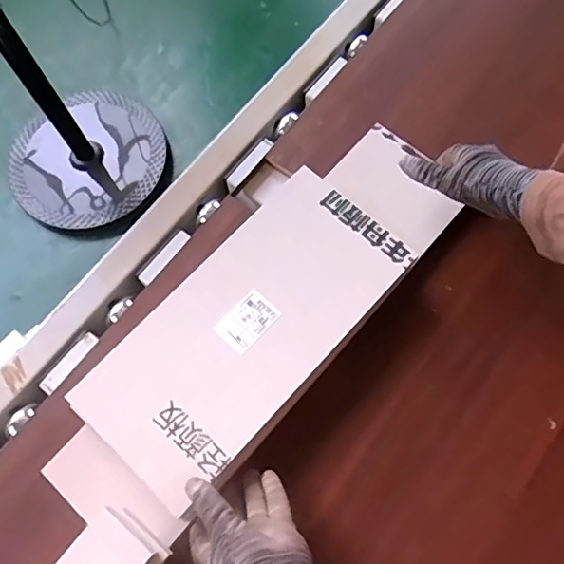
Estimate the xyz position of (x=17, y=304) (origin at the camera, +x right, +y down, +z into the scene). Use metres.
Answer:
(-0.651, 0.055, 1.358)

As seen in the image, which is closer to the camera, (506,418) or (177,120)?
(506,418)

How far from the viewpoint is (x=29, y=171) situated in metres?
1.451

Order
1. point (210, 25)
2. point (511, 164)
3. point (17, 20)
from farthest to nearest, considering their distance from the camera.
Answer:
point (210, 25), point (17, 20), point (511, 164)

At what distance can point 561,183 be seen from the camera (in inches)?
18.54

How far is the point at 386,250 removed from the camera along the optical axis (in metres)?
0.581

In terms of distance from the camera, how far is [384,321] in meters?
0.594

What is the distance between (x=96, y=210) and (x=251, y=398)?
40.86 inches

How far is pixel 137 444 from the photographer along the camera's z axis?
0.524 metres

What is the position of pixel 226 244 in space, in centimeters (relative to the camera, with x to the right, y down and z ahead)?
(-6.0, -4.0, 59.3)

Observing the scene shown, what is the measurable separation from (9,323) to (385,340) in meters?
1.084

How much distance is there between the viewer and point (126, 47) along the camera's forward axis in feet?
5.404

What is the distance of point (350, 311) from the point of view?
0.562 metres

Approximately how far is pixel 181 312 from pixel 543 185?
0.359 meters

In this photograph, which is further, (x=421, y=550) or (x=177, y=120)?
(x=177, y=120)

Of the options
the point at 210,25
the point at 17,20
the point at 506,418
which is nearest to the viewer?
the point at 506,418

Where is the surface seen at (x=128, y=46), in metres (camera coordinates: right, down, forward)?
(-0.458, -0.705, 1.647)

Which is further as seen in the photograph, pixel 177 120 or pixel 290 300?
pixel 177 120

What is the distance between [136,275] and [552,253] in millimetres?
454

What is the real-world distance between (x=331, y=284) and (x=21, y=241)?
109.7 cm

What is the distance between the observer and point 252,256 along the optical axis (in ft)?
1.919

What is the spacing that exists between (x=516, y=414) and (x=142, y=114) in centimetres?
128.6

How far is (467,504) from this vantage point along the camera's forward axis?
0.577 metres
